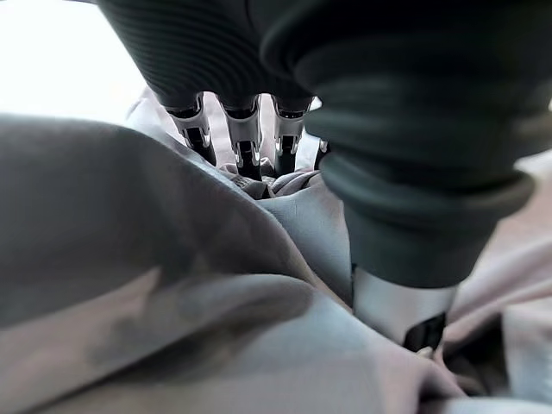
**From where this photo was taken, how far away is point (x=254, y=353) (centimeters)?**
The depth is 7.8 centimeters.

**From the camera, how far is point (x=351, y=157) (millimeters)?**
Point (x=351, y=157) sits about 67 millimeters away.

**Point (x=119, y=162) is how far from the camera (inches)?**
Approximately 3.2 inches.

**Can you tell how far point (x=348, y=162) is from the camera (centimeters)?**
Roughly 6.8 centimeters from the viewpoint.

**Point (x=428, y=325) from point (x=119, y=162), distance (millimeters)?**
Somewhere around 105 millimeters.

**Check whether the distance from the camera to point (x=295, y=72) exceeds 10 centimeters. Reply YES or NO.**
NO

